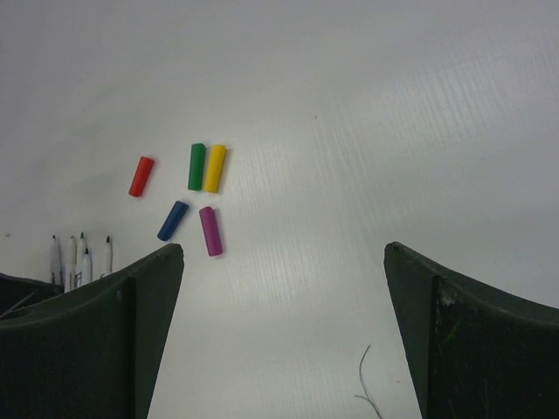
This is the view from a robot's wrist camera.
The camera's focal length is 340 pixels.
[request] Which side edge of the image does the scribble at pixel <365, 397> fail to be nearer to than the red cap at pixel <146, 163>, left or right?
[reply] left
[request] If a laser dot intended for the scribble at pixel <365, 397> fell on the blue cap at pixel <179, 209>, would the dot be off to the right or left of where it should be?
[reply] left
[request] Suppose the blue cap at pixel <179, 209> gets bumped leftward in the photo. Does that move it toward the centre?
[reply] no
